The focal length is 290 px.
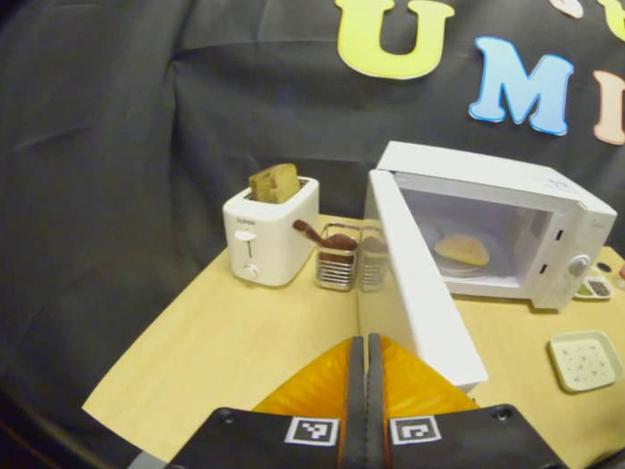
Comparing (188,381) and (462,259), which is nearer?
(188,381)

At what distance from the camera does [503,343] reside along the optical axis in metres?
0.391

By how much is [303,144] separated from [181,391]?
0.736 meters

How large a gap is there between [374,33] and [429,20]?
0.182 metres

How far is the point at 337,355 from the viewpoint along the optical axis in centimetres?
12.5

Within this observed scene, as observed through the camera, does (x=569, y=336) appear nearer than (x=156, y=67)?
Yes

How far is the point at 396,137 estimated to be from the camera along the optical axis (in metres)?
0.749

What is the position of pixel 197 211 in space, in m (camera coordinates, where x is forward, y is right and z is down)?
(0.926, -0.397, -0.080)

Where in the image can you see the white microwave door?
(419, 287)

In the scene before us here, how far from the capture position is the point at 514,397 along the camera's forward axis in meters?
0.284

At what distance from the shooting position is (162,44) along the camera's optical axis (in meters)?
0.589

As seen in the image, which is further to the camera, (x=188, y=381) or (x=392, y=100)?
(x=392, y=100)

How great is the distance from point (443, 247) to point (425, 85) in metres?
0.524

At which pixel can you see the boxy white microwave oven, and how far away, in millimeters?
[509,232], 572 millimeters

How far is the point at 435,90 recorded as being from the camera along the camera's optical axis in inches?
26.25

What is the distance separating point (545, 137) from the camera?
0.648m

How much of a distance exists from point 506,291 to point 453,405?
0.535 metres

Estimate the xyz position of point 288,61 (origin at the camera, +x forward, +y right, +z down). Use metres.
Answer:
(0.676, -0.092, -0.546)

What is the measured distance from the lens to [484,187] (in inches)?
14.72
